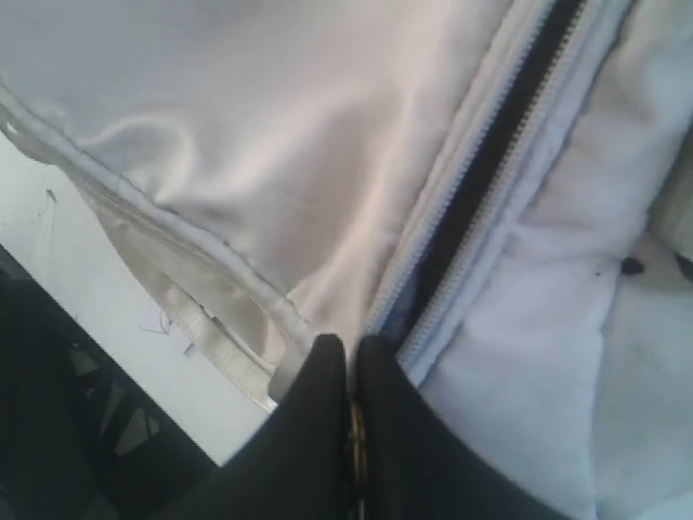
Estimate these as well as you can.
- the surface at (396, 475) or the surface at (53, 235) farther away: The surface at (53, 235)
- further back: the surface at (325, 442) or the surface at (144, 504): The surface at (144, 504)
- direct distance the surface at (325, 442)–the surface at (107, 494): 37.6 cm
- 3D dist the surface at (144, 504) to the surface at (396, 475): 37.3 cm
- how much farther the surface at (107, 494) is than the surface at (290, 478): 31.2 cm
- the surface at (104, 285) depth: 41.4 cm
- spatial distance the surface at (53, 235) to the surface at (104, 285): 7.7 cm
